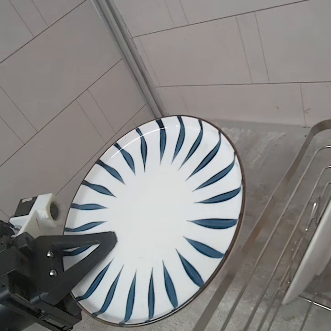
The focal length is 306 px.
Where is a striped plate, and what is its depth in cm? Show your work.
Location: (163, 220)
Edges: (83, 308), (223, 133)
Span in the image = sqrt((223 - 83)**2 + (308 - 133)**2) = 224 px
Real span ~ 20.6 cm
Distance from the camera = focal length * real span / span in the image = 306 * 20.6 / 224 = 28.1 cm
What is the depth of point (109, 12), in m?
0.682
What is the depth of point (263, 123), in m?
0.653
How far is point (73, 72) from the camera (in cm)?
67.9
